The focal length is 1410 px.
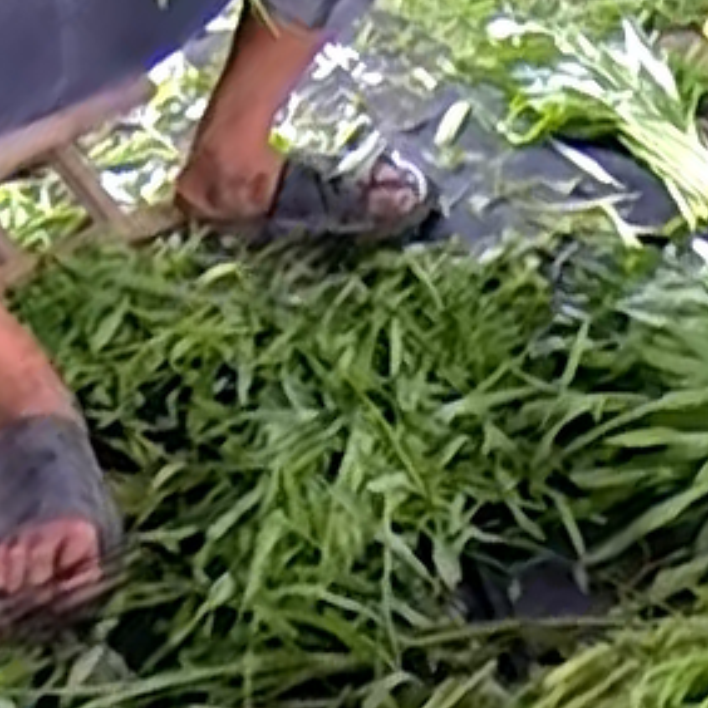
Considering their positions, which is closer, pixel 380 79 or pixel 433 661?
pixel 433 661

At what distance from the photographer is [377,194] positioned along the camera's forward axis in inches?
56.47

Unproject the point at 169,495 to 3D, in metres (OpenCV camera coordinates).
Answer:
(-0.147, 0.113, 1.185)

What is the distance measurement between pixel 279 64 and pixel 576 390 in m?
0.473

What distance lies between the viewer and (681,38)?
176.1cm

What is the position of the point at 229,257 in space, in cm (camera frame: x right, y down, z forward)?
(-12.6, -10.0, 146.5)

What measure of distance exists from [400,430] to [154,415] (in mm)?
225

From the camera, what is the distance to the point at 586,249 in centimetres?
133.1

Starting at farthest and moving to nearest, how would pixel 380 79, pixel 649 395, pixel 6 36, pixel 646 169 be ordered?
pixel 380 79 > pixel 646 169 > pixel 6 36 > pixel 649 395

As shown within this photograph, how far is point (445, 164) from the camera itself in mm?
1510

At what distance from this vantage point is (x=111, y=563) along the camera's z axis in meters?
1.097

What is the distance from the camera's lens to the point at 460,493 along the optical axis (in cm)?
114.4

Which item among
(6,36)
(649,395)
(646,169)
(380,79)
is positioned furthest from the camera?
(380,79)

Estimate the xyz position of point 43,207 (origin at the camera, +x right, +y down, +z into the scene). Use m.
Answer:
(-0.329, -0.159, 1.549)

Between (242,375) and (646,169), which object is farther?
(646,169)

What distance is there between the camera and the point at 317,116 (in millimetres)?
1645

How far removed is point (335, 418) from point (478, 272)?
22.9 cm

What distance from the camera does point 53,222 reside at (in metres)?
1.514

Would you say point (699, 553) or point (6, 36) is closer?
point (699, 553)

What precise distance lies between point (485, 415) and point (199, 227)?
0.453m

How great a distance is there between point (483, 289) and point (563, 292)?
0.081 m

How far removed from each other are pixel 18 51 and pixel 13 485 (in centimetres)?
39.3

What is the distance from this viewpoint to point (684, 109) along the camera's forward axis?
59.57 inches
